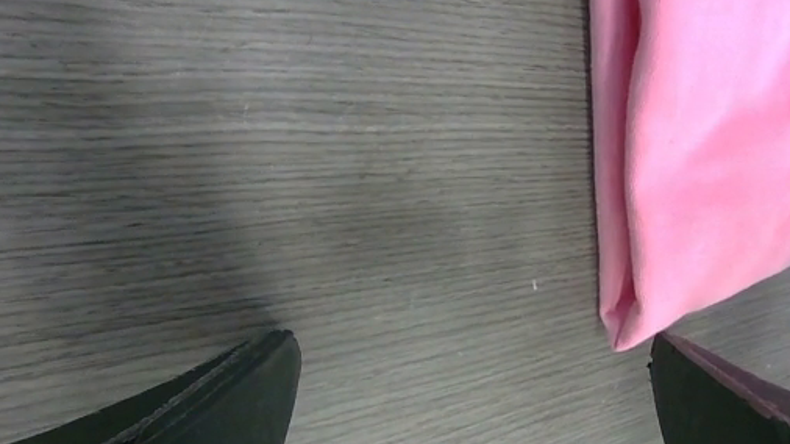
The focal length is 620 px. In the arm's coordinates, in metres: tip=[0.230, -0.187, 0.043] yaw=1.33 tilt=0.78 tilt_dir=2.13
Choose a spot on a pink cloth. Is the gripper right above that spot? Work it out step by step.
Pink cloth: pixel (789, 36)
Spot straight below the gripper: (412, 302)
Error right in the picture ≈ 0.124 m
Error up in the picture ≈ 0.072 m
Picture right, in the arm's axes = (cos(yaw), sin(yaw)) = (cos(1.33), sin(1.33)) = (0.238, 0.971)
Picture up, in the arm's axes = (-sin(yaw), cos(yaw)) = (-0.971, 0.238)
Move = error right * picture right + error up * picture up = 0.124 * (0.238, 0.971) + 0.072 * (-0.971, 0.238) = (-0.040, 0.138) m
Target = tip + move = (0.230, -0.187) + (-0.040, 0.138) = (0.190, -0.049) m
Distance to move = sqrt((-0.040)^2 + 0.138^2) = 0.144 m
Lined up (within 0.02 m)? 0.144 >= 0.02, so no
